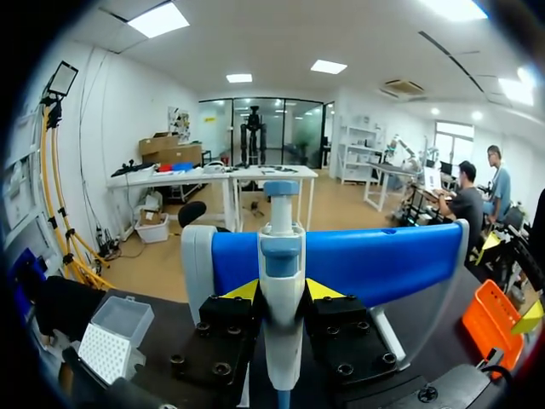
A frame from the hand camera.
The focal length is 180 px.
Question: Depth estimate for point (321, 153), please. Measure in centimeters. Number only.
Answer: 564.3

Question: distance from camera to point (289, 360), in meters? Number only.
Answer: 0.088

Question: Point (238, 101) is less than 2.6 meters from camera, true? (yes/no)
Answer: No.

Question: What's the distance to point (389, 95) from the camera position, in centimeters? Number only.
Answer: 338.3

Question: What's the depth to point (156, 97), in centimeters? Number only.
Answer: 229.5

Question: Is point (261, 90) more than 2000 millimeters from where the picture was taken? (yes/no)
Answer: Yes.

